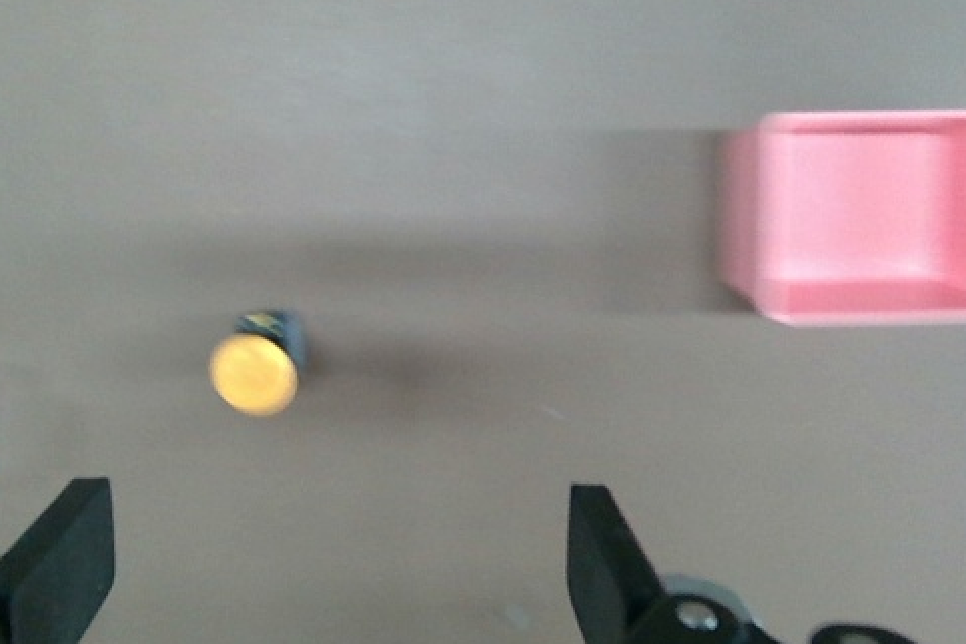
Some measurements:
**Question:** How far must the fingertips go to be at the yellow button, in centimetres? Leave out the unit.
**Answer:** 23.3

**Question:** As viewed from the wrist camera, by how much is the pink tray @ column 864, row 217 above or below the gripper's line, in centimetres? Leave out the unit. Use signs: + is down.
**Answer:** -2.7

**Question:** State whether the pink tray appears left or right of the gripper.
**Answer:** right

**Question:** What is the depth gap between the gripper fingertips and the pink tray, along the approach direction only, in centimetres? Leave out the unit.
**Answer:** 30.5

